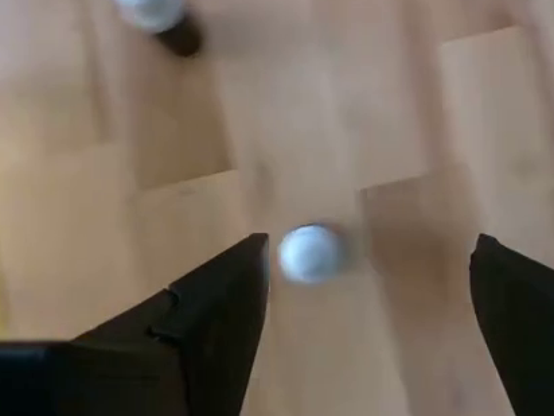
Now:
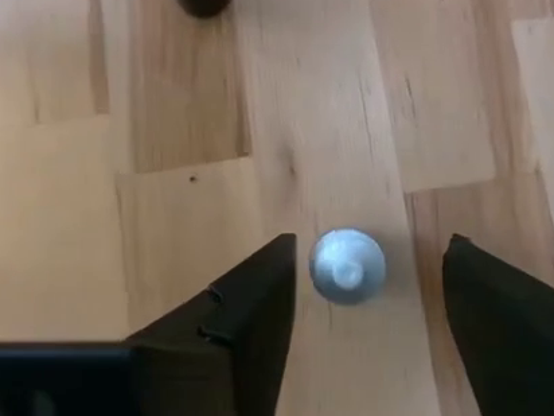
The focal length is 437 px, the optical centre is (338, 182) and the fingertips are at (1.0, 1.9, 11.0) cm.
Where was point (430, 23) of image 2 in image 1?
[369, 48]
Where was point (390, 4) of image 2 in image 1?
[335, 34]
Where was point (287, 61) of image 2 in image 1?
[256, 87]
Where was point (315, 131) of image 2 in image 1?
[282, 144]
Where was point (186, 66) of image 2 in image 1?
[173, 98]
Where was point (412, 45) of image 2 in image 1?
[355, 67]
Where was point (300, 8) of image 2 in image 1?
[263, 43]
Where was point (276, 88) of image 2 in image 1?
[249, 111]
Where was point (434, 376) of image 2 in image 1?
[389, 332]
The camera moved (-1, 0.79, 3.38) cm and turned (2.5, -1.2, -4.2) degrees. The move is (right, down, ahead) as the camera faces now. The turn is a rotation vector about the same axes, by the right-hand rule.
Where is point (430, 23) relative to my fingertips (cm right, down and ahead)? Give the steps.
Match in image 1: (369, 48)
Lens distortion: small
Without the rotation = (369, 48) rotated by (-2.5, 1.2, 4.2) degrees = (387, 71)
Parallax in y = 71 - 23 = 48 px
Pixels from centre = 71 - 182 = -111 px
Depth = (focal length * move down - pixels from centre * move ahead) / parallax = (437 * 0.79 - (-111) * 3.38) / 48 = (345.23 - (-375.18)) / 48 = 720.41 / 48 = 15.0 cm
Right of the camera = (x - centre x) * depth / focal length = (430 - 338) * 15.0 / 437 = 3.2 cm
Down from the camera = (y - centre y) * depth / focal length = (23 - 182) * 15.0 / 437 = -5.5 cm
From the fingertips = (right, down, depth) - fingertips = (3.2, -5.5, 15.0) - (1.0, 1.9, 11.0) = (2.2, -7.4, 4.0) cm
Between the fingers? no
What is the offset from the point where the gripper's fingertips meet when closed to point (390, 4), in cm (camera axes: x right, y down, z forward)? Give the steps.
Match in image 1: (335, 34)
Lens distortion: small
Without the rotation = (335, 34) rotated by (-2.5, 1.2, 4.2) degrees = (354, 55)
Parallax in y = 55 - 4 = 51 px
Pixels from centre = 55 - 182 = -127 px
Depth = (focal length * move down - pixels from centre * move ahead) / parallax = (437 * 0.79 - (-127) * 3.38) / 51 = (345.23 - (-429.26)) / 51 = 774.49 / 51 = 15.2 cm
Right of the camera = (x - centre x) * depth / focal length = (390 - 338) * 15.2 / 437 = 1.8 cm
Down from the camera = (y - centre y) * depth / focal length = (4 - 182) * 15.2 / 437 = -6.2 cm
From the fingertips = (right, down, depth) - fingertips = (1.8, -6.2, 15.2) - (1.0, 1.9, 11.0) = (0.8, -8.1, 4.2) cm
Between the fingers? no
